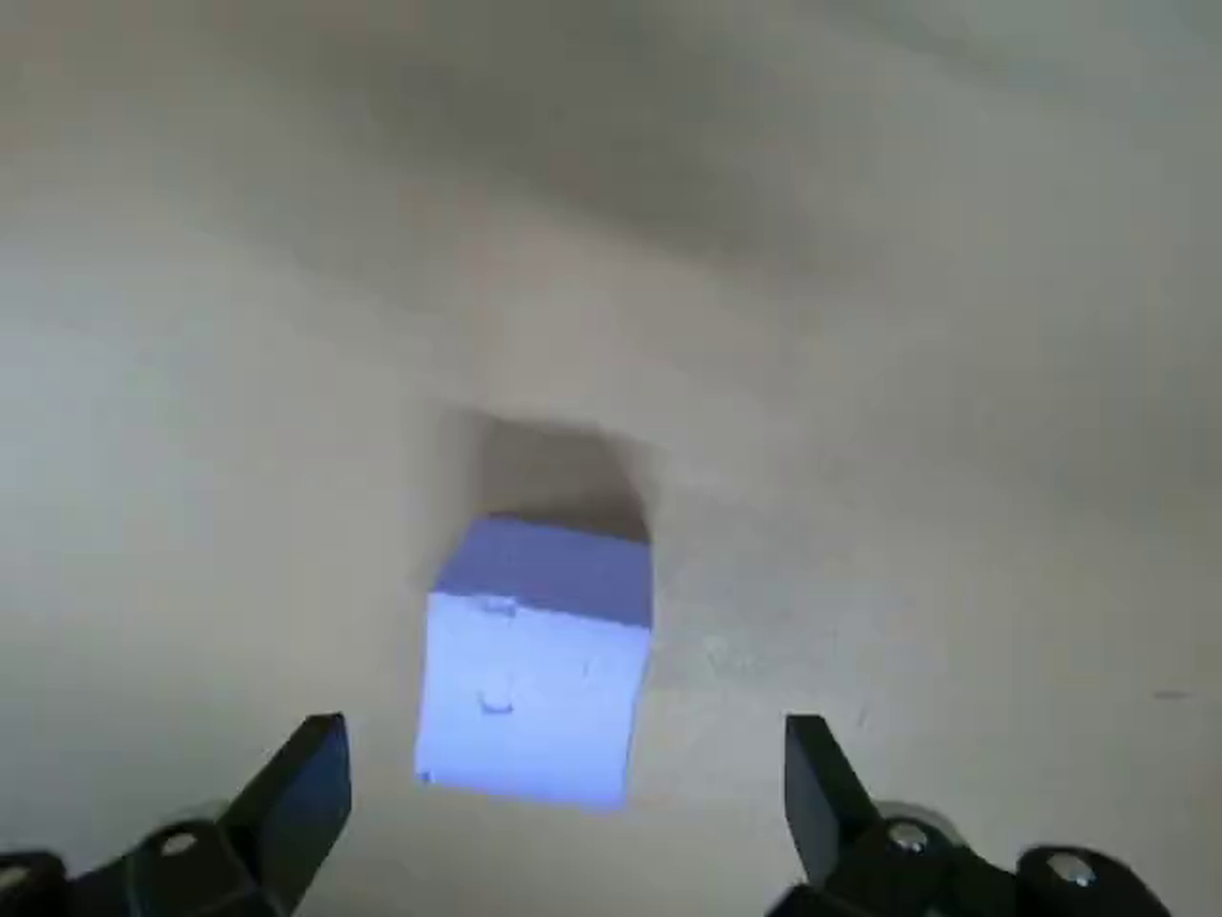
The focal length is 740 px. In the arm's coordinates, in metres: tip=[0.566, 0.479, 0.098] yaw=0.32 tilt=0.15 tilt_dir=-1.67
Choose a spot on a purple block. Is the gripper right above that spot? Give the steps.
Purple block: at (541, 610)
Spot straight below the gripper: (586, 654)
Offset right in the image ≈ -0.011 m
Offset up in the image ≈ 0.011 m
Image right, in the arm's axes = (cos(yaw), sin(yaw)) = (cos(0.32), sin(0.32)) = (0.949, 0.315)
Image up, in the arm's axes = (-sin(yaw), cos(yaw)) = (-0.315, 0.949)
Move = offset right · image right + offset up · image up = -0.011 · (0.949, 0.315) + 0.011 · (-0.315, 0.949) = (-0.014, 0.007) m
Goal = tip + move = (0.566, 0.479) + (-0.014, 0.007) = (0.552, 0.486) m
Distance to move = √((-0.014)² + 0.007²) = 0.016 m
Lined up (within 0.02 m)? 0.016 < 0.02, so yes
